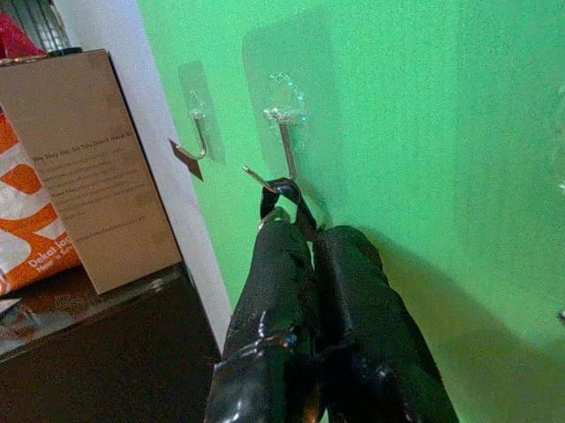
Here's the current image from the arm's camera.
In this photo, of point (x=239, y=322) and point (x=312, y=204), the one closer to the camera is point (x=239, y=322).
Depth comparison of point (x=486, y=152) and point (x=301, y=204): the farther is point (x=301, y=204).
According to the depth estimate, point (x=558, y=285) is 0.06 m from the camera.
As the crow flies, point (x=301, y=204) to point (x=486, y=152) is 0.06 m.
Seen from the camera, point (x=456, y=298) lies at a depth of 0.08 m.
